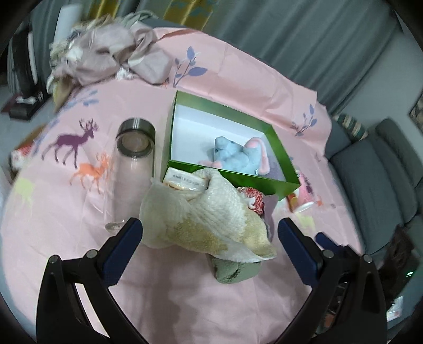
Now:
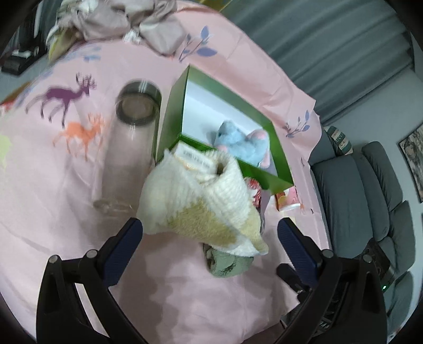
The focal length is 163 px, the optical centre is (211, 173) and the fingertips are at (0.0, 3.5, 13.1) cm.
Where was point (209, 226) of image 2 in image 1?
[199, 237]
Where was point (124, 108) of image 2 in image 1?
[124, 143]
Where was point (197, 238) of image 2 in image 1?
[193, 249]
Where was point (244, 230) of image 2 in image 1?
[240, 237]
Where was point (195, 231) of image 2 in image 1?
[190, 242]
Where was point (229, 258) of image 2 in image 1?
[232, 265]
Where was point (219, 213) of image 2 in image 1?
[207, 224]
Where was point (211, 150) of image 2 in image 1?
[201, 169]
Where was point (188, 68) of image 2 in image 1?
[176, 94]
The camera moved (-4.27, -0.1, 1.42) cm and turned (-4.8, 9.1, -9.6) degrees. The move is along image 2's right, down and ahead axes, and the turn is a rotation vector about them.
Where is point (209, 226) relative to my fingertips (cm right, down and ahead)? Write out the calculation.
Same point in image 1: (199, 237)
Lens distortion: small
Without the rotation = (199, 237) rotated by (4.8, -9.1, 9.6) degrees = (164, 218)
Disparity in x = 164 - 209 = -45 px
Pixels from centre = 164 - 211 = -47 px
Depth = (focal length × move right - pixels from centre × move ahead) / disparity = (163 × (-4.27) - (-47) × 1.42) / (-45) = (-696.01 - (-66.74)) / (-45) = -629.27 / (-45) = 14.0 cm
Right of the camera ≈ -0.3 cm
Down from the camera ≈ 4.8 cm
Offset = (right, down, depth) - fingertips = (-0.3, 4.8, 14.0) - (0.0, 3.5, 13.1) = (-0.3, 1.3, 0.9) cm
Between the fingers? maybe
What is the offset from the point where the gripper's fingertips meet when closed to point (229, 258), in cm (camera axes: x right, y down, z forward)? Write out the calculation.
Same point in image 1: (232, 265)
Lens distortion: large, but it has little effect on this depth
Without the rotation = (232, 265) rotated by (4.8, -9.1, 9.6) degrees = (192, 248)
Disparity in x = 192 - 229 = -37 px
Pixels from centre = 192 - 211 = -19 px
Depth = (focal length × move right - pixels from centre × move ahead) / disparity = (163 × (-4.27) - (-19) × 1.42) / (-37) = (-696.01 - (-26.98)) / (-37) = -669.03 / (-37) = 18.1 cm
Right of the camera ≈ 2.2 cm
Down from the camera ≈ 10.6 cm
Offset = (right, down, depth) - fingertips = (2.2, 10.6, 18.1) - (0.0, 3.5, 13.1) = (2.2, 7.1, 5.0) cm
Between the fingers? no
